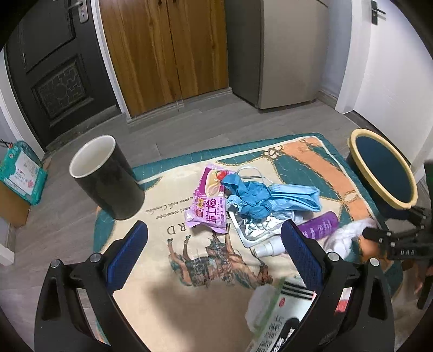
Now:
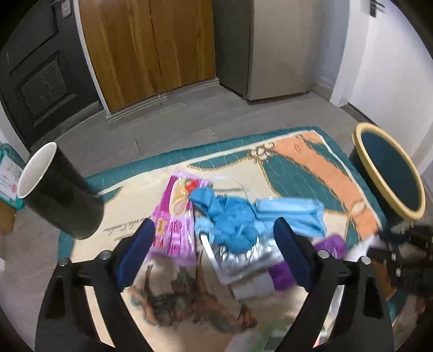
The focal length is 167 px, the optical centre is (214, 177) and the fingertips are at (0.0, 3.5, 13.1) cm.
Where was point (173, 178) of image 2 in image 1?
[207, 169]
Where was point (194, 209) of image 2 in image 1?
[225, 191]
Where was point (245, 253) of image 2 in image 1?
[262, 223]
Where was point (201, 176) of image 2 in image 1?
[228, 169]
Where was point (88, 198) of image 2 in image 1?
[134, 184]
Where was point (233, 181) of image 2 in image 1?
[254, 171]
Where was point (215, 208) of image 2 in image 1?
[241, 189]
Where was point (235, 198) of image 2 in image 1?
[255, 182]
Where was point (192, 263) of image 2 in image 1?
[223, 230]
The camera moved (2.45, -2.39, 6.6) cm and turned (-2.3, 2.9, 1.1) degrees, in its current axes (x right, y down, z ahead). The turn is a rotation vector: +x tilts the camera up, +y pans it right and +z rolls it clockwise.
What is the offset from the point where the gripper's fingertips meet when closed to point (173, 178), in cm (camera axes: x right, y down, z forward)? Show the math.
Same point in image 1: (207, 169)
Lens distortion: small
Corrected for the turn = (207, 169) rotated by (2.3, -2.9, -1.1) degrees = (198, 162)
Shift in x = 198 - 173 = 25 px
Pixels from centre = 198 - 214 = -16 px
Depth = (focal length * move right - pixels from centre * move ahead) / shift = (167 * 2.45 - (-16) * 6.6) / 25 = (409.15 - (-105.6)) / 25 = 514.75 / 25 = 20.6 cm
Right of the camera: about -5.2 cm
Down from the camera: about 0.0 cm
Offset = (right, down, depth) - fingertips = (-5.2, 0.0, 20.6) - (0.0, 3.5, 13.1) = (-5.2, -3.5, 7.5) cm
If I closed now, would that point be between the fingertips? no
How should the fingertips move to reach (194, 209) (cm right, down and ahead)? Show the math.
Same point in image 1: (225, 191)
Lens distortion: small
Corrected for the turn = (225, 191) rotated by (2.3, -2.9, -1.1) degrees = (217, 184)
Shift in y = 184 - 209 = -25 px
Pixels from centre = 184 - 177 = 7 px
Depth = (focal length * move down - pixels from centre * move ahead) / shift = (167 * (-2.39) - 7 * 6.6) / (-25) = (-399.13 - 46.2) / (-25) = -445.33 / (-25) = 17.8 cm
Right of the camera = (x - centre x) * depth / focal length = (194 - 214) * 17.8 / 167 = -2.1 cm
Down from the camera = (y - centre y) * depth / focal length = (209 - 177) * 17.8 / 167 = 3.4 cm
Offset = (right, down, depth) - fingertips = (-2.1, 3.4, 17.8) - (0.0, 3.5, 13.1) = (-2.1, -0.1, 4.7) cm
If I closed now, would that point be between the fingertips? no
